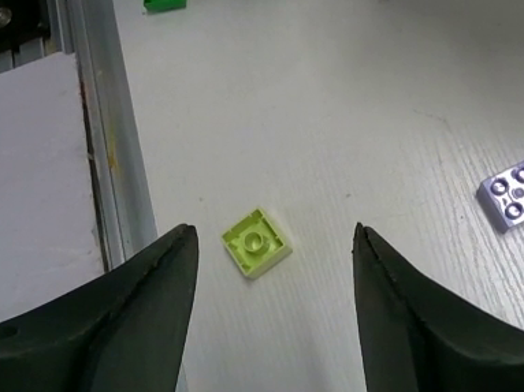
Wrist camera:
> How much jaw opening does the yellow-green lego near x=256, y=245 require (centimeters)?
around 3.4 cm
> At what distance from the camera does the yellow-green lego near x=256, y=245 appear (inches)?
around 13.6 in
